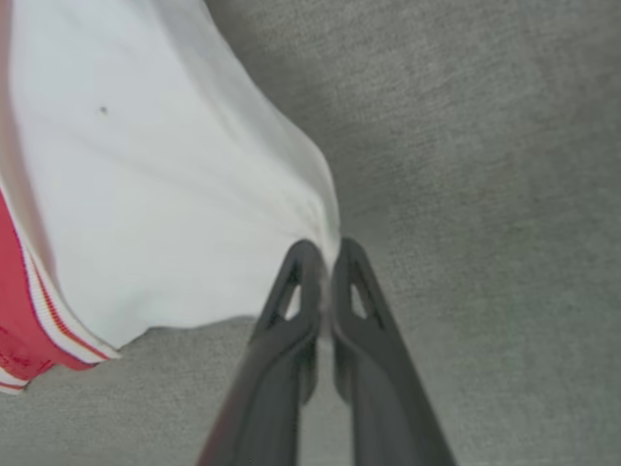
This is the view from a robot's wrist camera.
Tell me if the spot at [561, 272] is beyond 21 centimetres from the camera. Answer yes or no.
no
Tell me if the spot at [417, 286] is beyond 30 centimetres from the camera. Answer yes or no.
no
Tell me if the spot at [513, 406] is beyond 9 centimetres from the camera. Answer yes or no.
yes
